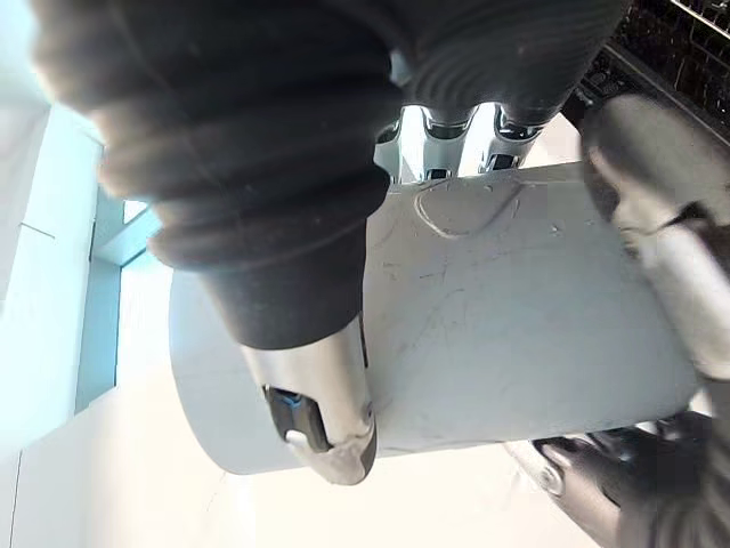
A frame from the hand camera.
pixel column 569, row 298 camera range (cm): 8
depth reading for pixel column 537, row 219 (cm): 9
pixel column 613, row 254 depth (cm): 8
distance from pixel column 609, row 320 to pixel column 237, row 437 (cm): 10
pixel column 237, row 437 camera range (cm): 9
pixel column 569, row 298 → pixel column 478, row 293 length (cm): 2
